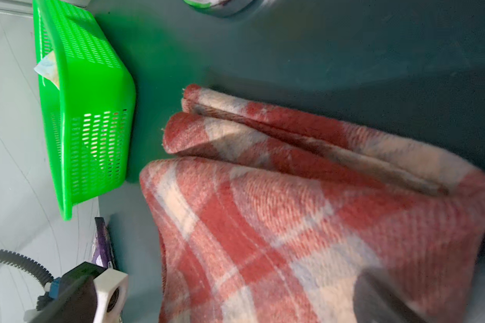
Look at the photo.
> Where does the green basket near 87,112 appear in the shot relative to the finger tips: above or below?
Above.
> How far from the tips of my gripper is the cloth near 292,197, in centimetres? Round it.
5 cm.
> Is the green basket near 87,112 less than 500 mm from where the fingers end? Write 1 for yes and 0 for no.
1
